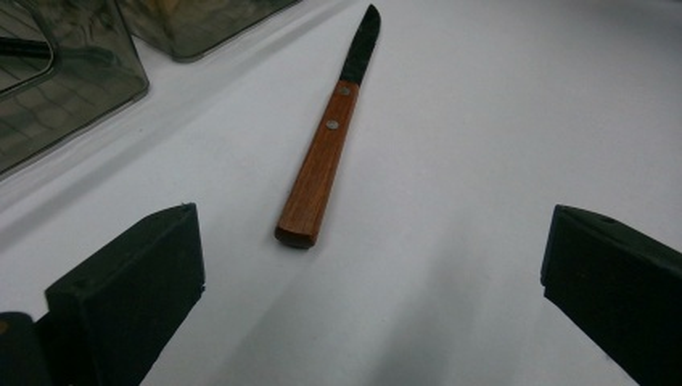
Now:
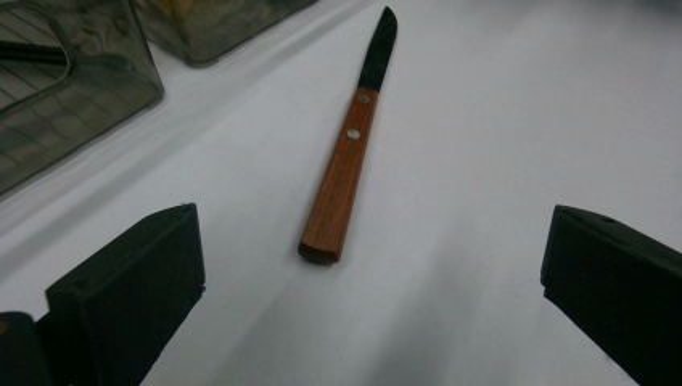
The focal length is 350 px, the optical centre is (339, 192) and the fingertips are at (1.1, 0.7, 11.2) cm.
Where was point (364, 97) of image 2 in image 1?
[344, 90]
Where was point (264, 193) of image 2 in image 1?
[244, 181]
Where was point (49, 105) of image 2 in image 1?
[33, 96]
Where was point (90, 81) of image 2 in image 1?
[75, 73]
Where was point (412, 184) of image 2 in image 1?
[390, 173]
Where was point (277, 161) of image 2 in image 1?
[258, 151]
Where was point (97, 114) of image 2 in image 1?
[82, 106]
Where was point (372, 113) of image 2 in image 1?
[352, 105]
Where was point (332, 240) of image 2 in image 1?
[307, 224]
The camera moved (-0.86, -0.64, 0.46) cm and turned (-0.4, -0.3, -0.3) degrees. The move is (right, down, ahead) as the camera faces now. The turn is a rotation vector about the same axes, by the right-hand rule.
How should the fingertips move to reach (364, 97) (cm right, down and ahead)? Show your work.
In image 1: (344, 90)
Lens distortion: small
Corrected for the turn = (344, 90) rotated by (0.4, 0.3, 0.3) degrees = (346, 87)
Shift in x = 346 - 364 = -18 px
Pixels from centre = 346 - 339 = 7 px
Depth = (focal length · move right - pixels from centre · move ahead) / shift = (350 · (-0.86) - 7 · 0.46) / (-18) = (-301 - 3.22) / (-18) = -304.22 / (-18) = 16.9 cm
Right of the camera = (x - centre x) · depth / focal length = (364 - 339) · 16.9 / 350 = 1.2 cm
Down from the camera = (y - centre y) · depth / focal length = (97 - 192) · 16.9 / 350 = -4.6 cm
From the fingertips = (right, down, depth) - fingertips = (1.2, -4.6, 16.9) - (1.1, 0.7, 11.2) = (0.1, -5.3, 5.7) cm
Would closing now pinch that exact spot? no
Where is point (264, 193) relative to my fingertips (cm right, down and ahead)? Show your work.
In image 1: (244, 181)
Lens distortion: small
Corrected for the turn = (244, 181) rotated by (0.4, 0.3, 0.3) degrees = (246, 178)
Shift in x = 246 - 264 = -18 px
Pixels from centre = 246 - 339 = -93 px
Depth = (focal length · move right - pixels from centre · move ahead) / shift = (350 · (-0.86) - (-93) · 0.46) / (-18) = (-301 - (-42.78)) / (-18) = -258.22 / (-18) = 14.3 cm
Right of the camera = (x - centre x) · depth / focal length = (264 - 339) · 14.3 / 350 = -3.1 cm
Down from the camera = (y - centre y) · depth / focal length = (193 - 192) · 14.3 / 350 = 0.0 cm
From the fingertips = (right, down, depth) - fingertips = (-3.1, 0.0, 14.3) - (1.1, 0.7, 11.2) = (-4.2, -0.7, 3.1) cm
Would closing now pinch that exact spot? no
